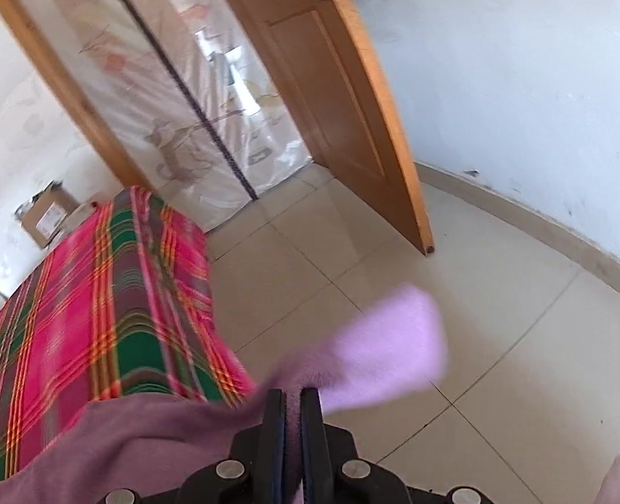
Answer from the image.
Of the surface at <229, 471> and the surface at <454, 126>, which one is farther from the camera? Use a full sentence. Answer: Of the surface at <454, 126> and the surface at <229, 471>, the camera is farther from the surface at <454, 126>.
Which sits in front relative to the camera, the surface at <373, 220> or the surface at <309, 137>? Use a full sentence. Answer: Comparing how far the surface at <373, 220> and the surface at <309, 137> are from the camera, the nearer is the surface at <373, 220>.
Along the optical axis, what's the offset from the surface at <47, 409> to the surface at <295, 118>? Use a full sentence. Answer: The depth of the surface at <295, 118> exceeds that of the surface at <47, 409> by 1510mm.
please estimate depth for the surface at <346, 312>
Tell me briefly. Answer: The surface at <346, 312> is at a depth of 1084mm.
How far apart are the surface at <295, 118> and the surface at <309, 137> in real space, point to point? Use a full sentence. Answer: Measured in 3D, the distance from the surface at <295, 118> to the surface at <309, 137> is 125mm.
